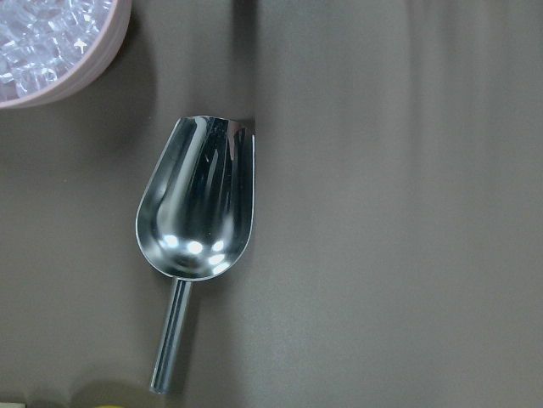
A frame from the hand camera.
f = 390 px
### Which is nearer in depth, the spot at x=138, y=284 or the spot at x=37, y=35? Reply in plain English.
The spot at x=37, y=35 is in front.

### depth of the metal scoop seen at x=197, y=212
Round it. Reply in plain English.
It's about 34 cm away.

### What's the 3D distance the metal scoop seen at x=197, y=212 to the spot at x=72, y=13? Round it. Reply in plain English.
I'd say 19 cm.

### The spot at x=297, y=386 farther than the spot at x=72, y=13 by? Round it. Reply in plain English.
It's 6 cm deeper.

